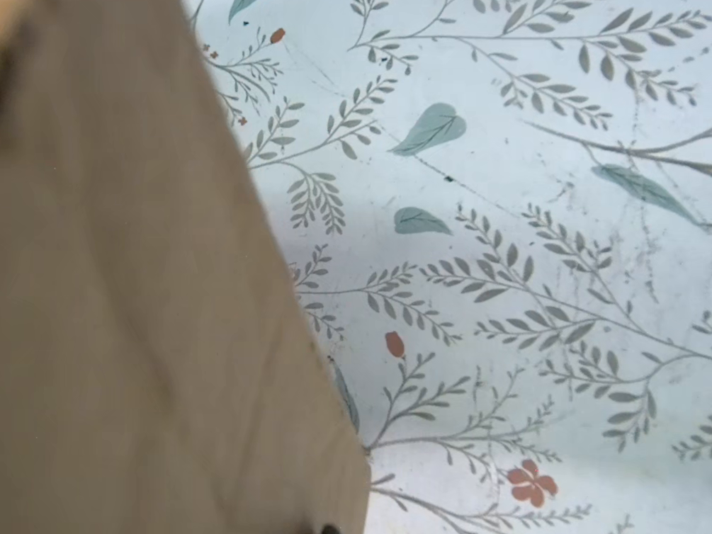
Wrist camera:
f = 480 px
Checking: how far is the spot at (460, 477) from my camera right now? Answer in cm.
17.8 centimeters

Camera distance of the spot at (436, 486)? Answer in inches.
7.0 inches

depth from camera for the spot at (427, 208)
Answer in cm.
20.5 centimeters

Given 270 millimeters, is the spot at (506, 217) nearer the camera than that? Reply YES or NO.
YES

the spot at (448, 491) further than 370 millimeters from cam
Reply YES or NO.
NO

